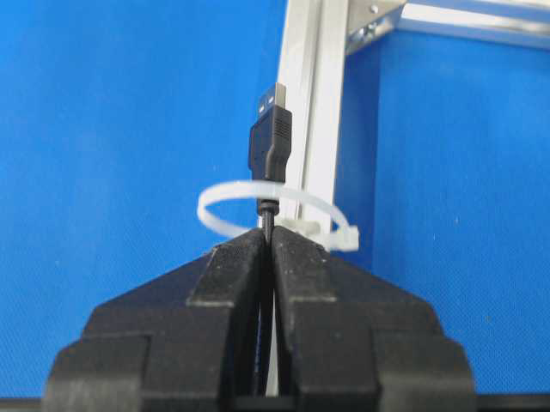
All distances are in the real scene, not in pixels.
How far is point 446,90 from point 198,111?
0.126m

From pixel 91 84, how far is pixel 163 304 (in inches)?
8.17

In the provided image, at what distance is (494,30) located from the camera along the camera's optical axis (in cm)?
28.5

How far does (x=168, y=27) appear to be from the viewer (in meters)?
0.295

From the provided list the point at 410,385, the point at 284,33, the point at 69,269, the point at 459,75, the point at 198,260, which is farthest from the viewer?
the point at 459,75

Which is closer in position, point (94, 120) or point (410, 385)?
point (410, 385)

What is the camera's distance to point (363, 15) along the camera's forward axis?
265 millimetres

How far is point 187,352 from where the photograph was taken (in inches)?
3.22

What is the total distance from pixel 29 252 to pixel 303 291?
0.172 meters

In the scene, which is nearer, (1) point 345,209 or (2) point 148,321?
(2) point 148,321

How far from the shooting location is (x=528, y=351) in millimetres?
231

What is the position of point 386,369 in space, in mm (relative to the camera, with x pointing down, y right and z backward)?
(22, 16, -78)

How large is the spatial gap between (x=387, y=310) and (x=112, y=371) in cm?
4.5

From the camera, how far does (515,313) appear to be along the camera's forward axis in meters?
0.237

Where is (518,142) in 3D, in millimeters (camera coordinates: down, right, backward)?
(-35, 121, -274)

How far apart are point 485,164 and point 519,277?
0.057 metres

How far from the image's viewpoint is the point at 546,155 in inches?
10.70

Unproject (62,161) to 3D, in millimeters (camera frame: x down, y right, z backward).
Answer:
(-24, -96, -256)

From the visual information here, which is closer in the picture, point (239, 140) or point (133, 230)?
point (133, 230)

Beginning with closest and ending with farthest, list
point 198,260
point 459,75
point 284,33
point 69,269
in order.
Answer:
point 198,260 → point 69,269 → point 284,33 → point 459,75

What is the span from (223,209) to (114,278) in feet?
0.181

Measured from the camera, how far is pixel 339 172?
261 mm

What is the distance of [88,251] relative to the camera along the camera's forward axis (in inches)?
9.38
